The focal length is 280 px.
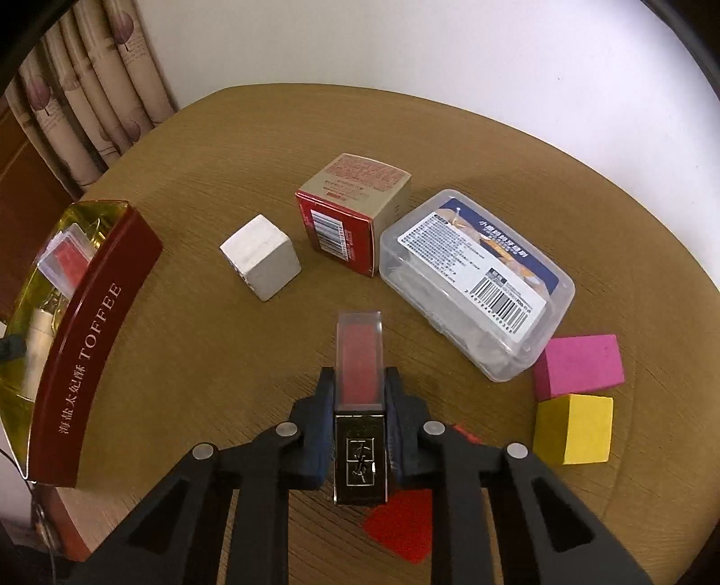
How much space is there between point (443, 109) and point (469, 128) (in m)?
0.053

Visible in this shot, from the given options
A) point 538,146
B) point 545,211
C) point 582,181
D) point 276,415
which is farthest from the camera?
point 538,146

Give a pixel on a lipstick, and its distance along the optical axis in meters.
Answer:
[360,404], 0.096 meters

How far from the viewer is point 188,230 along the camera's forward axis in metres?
0.193

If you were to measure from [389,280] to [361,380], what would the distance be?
0.063 metres

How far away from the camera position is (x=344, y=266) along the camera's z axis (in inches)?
6.37

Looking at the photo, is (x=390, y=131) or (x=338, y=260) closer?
(x=338, y=260)

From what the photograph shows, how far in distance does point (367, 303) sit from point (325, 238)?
0.043 meters

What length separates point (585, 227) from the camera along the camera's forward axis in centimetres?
16.9

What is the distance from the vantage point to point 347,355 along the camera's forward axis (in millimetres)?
111

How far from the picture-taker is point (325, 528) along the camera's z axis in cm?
9.9

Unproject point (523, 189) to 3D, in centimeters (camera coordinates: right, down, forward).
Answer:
(13.6, -9.7, 18.9)

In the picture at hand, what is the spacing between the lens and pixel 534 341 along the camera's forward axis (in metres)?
0.101

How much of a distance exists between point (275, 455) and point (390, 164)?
216mm

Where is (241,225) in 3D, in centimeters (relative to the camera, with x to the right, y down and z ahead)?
(-8.8, -5.9, 18.7)

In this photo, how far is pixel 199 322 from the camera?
15.4cm

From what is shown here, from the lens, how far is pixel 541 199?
0.183 metres

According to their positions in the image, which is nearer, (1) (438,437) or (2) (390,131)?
(1) (438,437)
